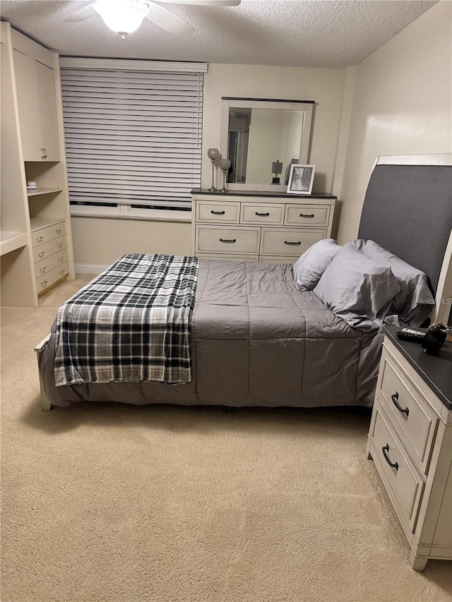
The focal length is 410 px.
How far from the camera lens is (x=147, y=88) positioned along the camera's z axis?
4.35 meters

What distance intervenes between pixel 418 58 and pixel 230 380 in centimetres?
244

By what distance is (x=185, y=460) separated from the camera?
2.01m

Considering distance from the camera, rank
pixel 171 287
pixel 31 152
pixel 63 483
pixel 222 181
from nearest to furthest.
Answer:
pixel 63 483, pixel 171 287, pixel 31 152, pixel 222 181

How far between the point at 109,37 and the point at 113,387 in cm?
303

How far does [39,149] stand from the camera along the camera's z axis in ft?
12.7

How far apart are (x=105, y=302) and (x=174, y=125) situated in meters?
2.89

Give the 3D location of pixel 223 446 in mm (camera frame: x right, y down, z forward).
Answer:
(-13, 748, 2123)

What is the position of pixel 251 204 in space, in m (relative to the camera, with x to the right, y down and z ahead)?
(0.26, -0.96, 4.10)

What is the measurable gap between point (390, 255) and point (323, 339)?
0.76 m

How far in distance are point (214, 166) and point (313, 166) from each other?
1.07 meters

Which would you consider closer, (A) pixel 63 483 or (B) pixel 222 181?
(A) pixel 63 483

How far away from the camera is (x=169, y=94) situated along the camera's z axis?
14.3ft

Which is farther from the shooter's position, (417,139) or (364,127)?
(364,127)

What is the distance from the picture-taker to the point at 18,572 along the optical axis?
1438 mm

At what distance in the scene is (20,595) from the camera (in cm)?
136

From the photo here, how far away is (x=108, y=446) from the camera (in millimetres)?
2084

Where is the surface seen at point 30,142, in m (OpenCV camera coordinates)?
(-1.76, -1.43, 3.71)

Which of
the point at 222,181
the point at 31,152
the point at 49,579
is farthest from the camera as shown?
the point at 222,181

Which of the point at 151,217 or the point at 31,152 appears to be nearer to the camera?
the point at 31,152

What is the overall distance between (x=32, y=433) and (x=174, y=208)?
10.5ft

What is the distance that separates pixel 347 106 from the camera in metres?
4.23

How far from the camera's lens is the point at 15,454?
2.00m
